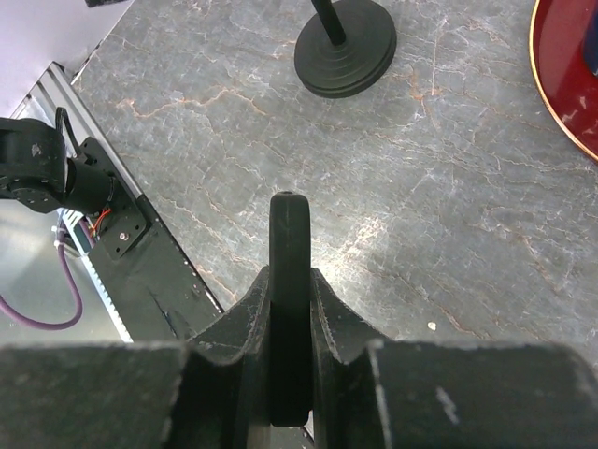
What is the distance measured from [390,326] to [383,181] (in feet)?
0.441

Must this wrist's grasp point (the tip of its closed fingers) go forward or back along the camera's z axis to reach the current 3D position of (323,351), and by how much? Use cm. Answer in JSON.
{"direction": "back", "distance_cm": 7.9}

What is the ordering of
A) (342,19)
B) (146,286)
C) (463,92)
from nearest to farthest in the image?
(463,92) → (342,19) → (146,286)

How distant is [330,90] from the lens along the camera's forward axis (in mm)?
383

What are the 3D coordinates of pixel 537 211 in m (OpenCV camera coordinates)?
(0.195, -0.011, 0.295)

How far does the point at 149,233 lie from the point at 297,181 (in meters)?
0.206

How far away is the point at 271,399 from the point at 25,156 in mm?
400

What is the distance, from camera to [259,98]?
17.01 inches

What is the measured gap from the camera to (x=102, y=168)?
19.84 inches

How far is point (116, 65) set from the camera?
0.557 meters

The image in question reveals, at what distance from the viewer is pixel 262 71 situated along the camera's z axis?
1.439ft

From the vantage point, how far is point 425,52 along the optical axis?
0.360 m

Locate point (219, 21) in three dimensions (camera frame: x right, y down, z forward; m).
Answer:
(-0.105, -0.273, 0.486)

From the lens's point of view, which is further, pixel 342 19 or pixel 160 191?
pixel 160 191

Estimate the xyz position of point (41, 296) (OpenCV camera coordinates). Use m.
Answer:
(-0.365, 0.101, 0.516)

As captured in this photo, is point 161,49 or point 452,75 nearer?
point 452,75

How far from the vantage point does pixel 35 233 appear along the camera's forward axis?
1.811ft

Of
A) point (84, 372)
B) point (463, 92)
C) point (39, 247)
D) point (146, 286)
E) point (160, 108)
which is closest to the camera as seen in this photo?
point (84, 372)

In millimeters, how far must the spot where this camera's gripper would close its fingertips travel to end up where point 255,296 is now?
40

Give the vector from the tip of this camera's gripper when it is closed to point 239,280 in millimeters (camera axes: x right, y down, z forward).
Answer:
(-60, 38, 244)

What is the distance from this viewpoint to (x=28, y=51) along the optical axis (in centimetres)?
59.8

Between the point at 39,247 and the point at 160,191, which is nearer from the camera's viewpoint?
the point at 160,191

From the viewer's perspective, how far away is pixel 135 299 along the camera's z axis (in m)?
0.442

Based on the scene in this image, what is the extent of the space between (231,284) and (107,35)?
1.578ft

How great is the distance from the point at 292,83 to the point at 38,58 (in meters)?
0.491

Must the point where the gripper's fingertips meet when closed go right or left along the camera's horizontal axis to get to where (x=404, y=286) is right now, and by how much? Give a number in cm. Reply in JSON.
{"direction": "right", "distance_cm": 9.7}

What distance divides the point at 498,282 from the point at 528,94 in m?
0.166
